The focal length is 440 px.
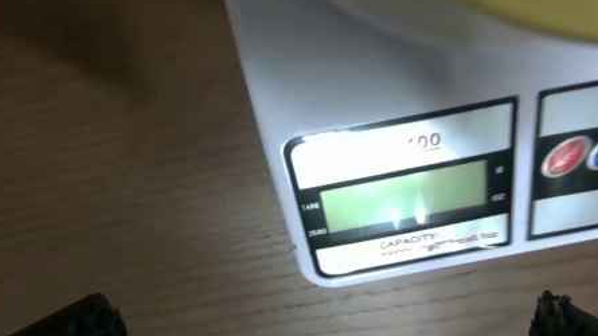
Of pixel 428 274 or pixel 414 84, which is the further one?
pixel 428 274

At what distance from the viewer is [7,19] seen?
5.30 inches

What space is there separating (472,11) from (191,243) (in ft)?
0.40

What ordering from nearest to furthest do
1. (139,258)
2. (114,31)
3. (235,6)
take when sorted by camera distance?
(235,6) < (114,31) < (139,258)

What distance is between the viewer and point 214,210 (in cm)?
15.9

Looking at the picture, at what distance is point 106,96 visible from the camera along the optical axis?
0.14 metres

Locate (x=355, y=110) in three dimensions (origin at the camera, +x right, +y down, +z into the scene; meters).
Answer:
(0.016, -0.016, 0.121)

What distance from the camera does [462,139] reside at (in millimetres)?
126

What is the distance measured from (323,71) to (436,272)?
9.8 cm

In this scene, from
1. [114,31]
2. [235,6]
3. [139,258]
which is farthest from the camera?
[139,258]

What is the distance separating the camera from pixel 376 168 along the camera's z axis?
130mm

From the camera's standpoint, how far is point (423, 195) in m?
0.14

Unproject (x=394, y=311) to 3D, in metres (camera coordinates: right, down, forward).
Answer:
(0.040, 0.059, 0.177)

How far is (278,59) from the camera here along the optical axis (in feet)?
0.38

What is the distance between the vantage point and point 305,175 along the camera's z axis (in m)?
0.13

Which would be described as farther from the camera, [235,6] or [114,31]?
[114,31]

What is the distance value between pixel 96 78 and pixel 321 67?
74 millimetres

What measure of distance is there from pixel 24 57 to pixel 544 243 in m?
0.18

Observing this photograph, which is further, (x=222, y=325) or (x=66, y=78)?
(x=222, y=325)

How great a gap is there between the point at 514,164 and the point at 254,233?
0.09 metres

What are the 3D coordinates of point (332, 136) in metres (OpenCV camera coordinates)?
(0.010, -0.009, 0.125)

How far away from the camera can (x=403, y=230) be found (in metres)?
0.14

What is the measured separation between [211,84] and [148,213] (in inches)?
2.10
